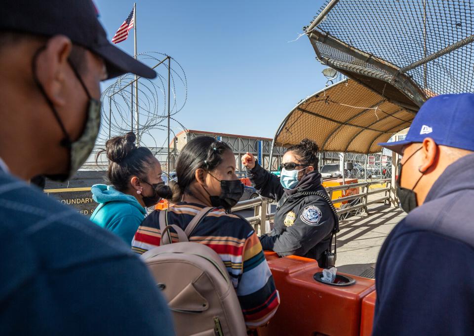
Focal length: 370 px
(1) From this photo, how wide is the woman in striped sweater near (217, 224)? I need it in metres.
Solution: 0.40 m
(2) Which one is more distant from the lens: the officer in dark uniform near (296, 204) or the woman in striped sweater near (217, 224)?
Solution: the officer in dark uniform
